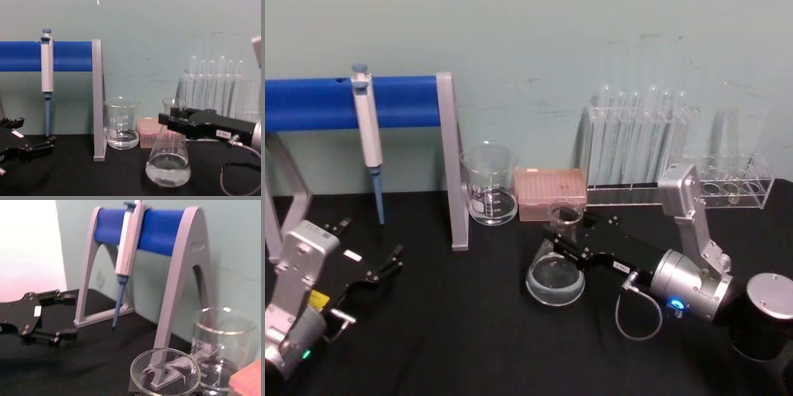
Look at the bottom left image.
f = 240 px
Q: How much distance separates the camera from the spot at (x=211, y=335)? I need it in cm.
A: 32.0
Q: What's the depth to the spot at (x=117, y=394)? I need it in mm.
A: 367
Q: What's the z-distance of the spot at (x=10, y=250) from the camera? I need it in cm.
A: 98.8
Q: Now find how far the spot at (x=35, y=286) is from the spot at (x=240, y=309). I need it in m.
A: 0.912
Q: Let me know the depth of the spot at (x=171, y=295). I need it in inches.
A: 13.5
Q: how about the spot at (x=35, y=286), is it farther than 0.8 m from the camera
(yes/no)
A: Yes.
